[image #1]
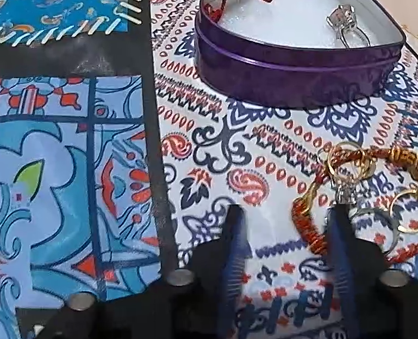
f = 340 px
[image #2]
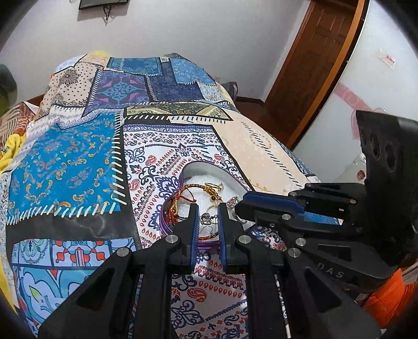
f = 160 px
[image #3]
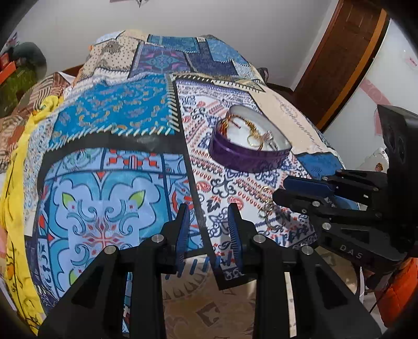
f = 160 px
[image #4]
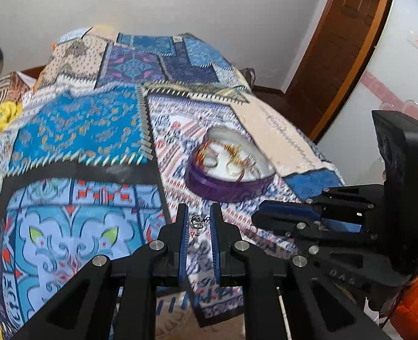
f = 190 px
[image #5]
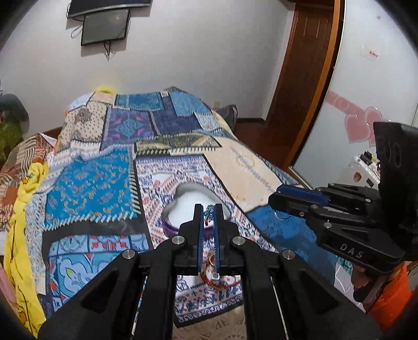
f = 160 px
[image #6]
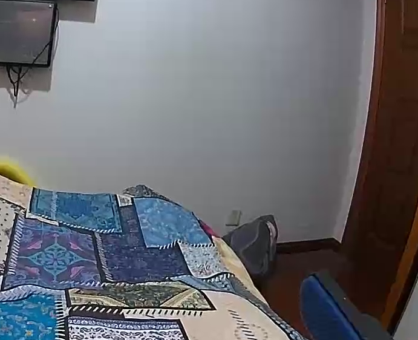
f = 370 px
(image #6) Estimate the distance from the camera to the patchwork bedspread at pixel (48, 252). Approx. 29.5 inches
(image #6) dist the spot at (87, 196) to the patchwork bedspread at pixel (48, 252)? Approx. 14.5 inches
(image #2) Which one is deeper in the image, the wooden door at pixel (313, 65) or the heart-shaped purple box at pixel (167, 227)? The wooden door
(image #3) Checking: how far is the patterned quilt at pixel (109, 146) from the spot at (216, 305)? Approx. 7.4 inches
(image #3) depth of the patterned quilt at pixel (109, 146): Approx. 6.1 inches
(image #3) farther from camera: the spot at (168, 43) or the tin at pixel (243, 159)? The spot at (168, 43)
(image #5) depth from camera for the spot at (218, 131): Approx. 26.8 inches
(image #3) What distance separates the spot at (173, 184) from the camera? Approx. 6.5 inches
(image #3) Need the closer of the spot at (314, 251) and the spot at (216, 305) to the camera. The spot at (314, 251)
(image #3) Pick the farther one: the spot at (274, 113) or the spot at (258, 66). The spot at (258, 66)
